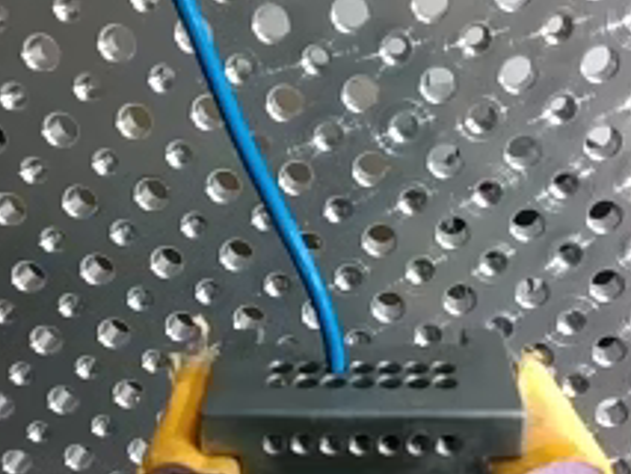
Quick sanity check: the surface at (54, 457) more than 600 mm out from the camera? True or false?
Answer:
False
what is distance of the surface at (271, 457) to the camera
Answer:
~116 mm
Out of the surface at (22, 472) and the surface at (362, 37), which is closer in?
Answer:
The surface at (362, 37)
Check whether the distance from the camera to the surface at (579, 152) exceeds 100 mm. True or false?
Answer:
True
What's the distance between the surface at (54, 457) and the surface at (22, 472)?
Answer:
~13 mm
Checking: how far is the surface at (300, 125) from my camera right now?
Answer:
~235 mm
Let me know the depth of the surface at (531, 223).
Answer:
~241 mm
